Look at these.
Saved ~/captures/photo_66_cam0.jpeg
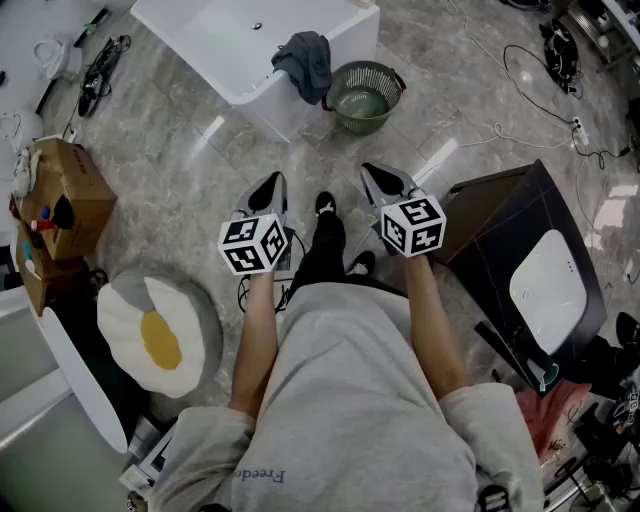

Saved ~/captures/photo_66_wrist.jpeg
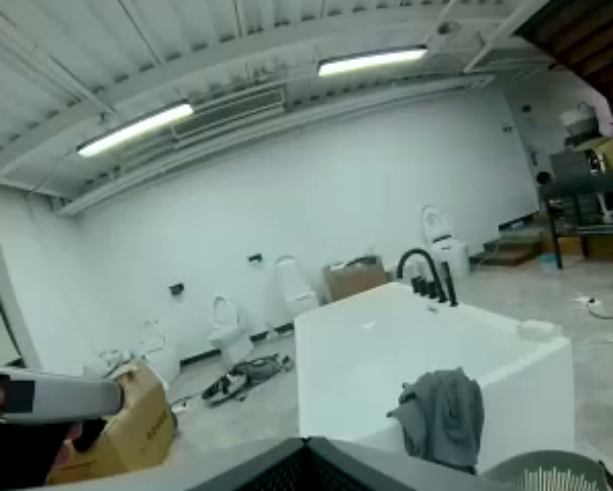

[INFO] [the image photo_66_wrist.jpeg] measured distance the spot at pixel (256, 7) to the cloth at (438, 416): 282 cm
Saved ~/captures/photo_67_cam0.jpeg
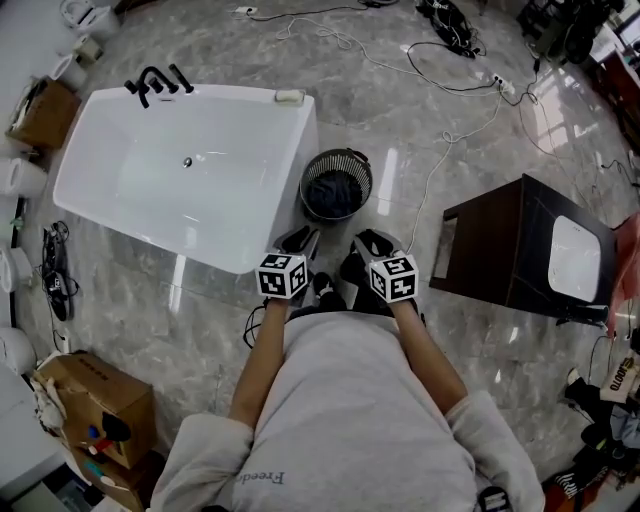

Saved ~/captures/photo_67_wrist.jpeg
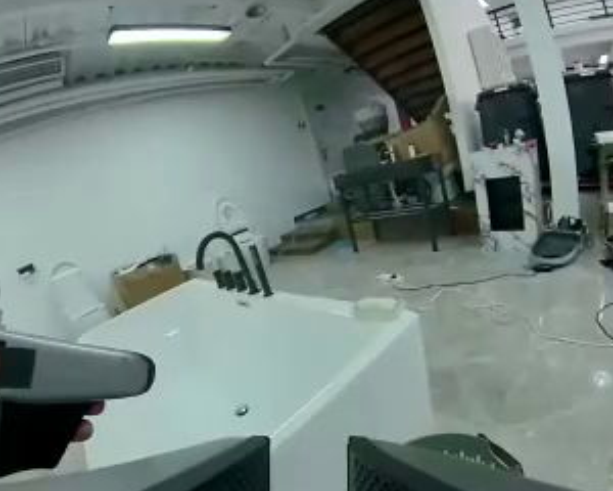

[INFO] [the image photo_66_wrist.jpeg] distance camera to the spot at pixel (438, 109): 421 cm
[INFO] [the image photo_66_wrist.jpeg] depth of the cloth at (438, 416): 54 cm
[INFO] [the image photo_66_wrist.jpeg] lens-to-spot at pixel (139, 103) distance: 279 cm
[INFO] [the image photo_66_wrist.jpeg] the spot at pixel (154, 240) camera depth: 383 cm
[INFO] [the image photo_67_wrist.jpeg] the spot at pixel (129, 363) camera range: 13 cm
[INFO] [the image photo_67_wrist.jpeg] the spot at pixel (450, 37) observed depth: 275 cm
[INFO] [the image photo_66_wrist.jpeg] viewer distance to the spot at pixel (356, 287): 319 cm
